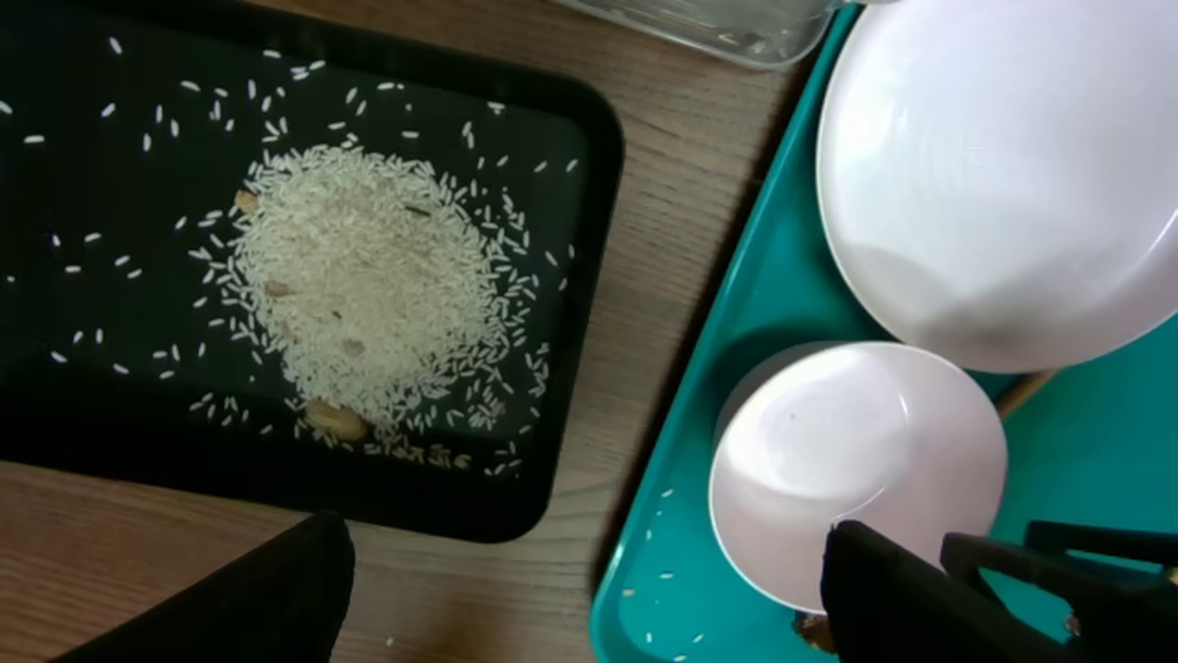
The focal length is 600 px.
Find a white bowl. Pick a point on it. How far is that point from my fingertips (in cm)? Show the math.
Where the fingertips would meet: pixel (585, 545), depth ~ 9.5 cm
White bowl: pixel (866, 441), depth ~ 27.9 cm
Ahead = object depth - fingertip depth = 27.9 - 9.5 = 18.4 cm
Right of the fingertips ~ 13.0 cm
Down from the fingertips ~ 1.7 cm
Distance = sqrt(ahead**2 + right**2 + down**2) = sqrt(18.4**2 + 13.0**2 + 1.7**2) = 22.6 cm
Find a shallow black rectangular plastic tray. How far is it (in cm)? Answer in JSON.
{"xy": [100, 422], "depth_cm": 26.8}
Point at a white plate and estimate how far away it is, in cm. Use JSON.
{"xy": [1000, 129], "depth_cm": 24.6}
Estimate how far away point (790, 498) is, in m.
0.29
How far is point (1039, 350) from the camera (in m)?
0.26
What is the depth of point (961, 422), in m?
0.24
